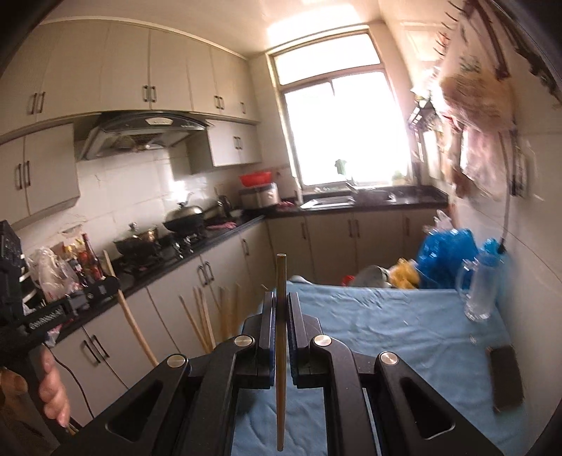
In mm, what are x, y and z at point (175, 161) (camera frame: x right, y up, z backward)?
(-864, 683, -1593)

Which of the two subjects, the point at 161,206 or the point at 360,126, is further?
the point at 360,126

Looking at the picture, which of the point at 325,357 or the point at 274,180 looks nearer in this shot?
the point at 325,357

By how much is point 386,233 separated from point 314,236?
0.551 metres

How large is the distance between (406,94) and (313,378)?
84.79 inches

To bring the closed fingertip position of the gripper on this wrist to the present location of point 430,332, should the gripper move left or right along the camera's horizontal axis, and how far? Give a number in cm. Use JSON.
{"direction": "right", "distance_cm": 34.9}

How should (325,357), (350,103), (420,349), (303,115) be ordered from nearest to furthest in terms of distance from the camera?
(325,357) → (420,349) → (350,103) → (303,115)

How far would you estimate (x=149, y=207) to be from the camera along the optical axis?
4.616ft

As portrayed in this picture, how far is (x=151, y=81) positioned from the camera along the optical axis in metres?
0.915

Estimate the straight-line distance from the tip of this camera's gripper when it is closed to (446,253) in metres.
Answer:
0.777

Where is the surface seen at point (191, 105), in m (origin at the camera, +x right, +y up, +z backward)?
(-0.624, 1.000, -1.246)

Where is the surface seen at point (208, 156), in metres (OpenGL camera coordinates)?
(-0.560, 0.704, -1.601)

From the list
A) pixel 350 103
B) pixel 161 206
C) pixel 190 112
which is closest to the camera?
pixel 190 112

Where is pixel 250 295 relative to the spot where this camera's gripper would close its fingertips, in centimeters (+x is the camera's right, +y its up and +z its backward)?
(-20.4, -37.1, -148.6)

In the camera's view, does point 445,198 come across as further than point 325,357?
Yes

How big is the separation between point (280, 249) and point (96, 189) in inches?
60.29

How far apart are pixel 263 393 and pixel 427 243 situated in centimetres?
82.6

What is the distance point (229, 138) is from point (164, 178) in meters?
0.675

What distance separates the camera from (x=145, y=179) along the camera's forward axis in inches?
53.69

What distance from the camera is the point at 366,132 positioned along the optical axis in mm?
1714

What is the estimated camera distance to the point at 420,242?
1.255 metres

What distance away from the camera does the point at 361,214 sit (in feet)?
4.651

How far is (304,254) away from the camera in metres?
1.755

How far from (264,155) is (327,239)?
1.194 m

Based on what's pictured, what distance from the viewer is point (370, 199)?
4.883 feet

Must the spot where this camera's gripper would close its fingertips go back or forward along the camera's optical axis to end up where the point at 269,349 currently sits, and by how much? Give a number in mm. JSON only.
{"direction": "back", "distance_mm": 53}

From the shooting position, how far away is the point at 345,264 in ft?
5.294
